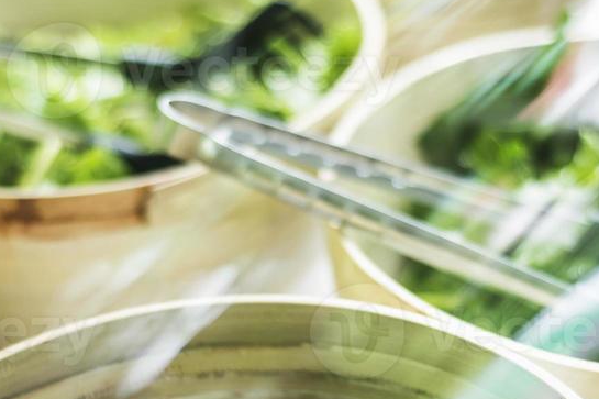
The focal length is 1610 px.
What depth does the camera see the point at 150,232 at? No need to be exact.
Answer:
68 cm
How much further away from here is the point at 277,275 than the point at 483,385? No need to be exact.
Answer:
16 cm
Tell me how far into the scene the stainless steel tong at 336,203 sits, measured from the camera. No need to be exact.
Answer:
64 cm
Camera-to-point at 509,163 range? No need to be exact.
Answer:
76 cm
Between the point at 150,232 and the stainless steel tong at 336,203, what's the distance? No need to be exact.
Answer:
9 cm
